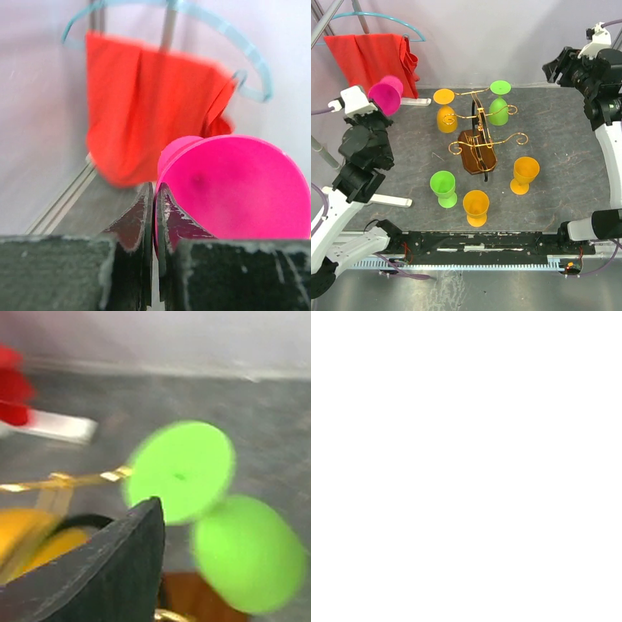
Which object has the greater depth, the spot at (278,414) or the spot at (91,420)?
Answer: the spot at (91,420)
Which has more distance from the camera: the spot at (27,616) or the spot at (171,370)?
Answer: the spot at (171,370)
What depth would a depth sensor at the camera report for the spot at (168,420)?
Answer: 73 centimetres
If I'm looking through this camera, how far away is the spot at (91,361)?
Answer: 83 centimetres
What is the depth value of the spot at (26,601)?
Answer: 9 centimetres
Work out how far the spot at (91,420) is from the spot at (171,370).
Answer: 12 centimetres
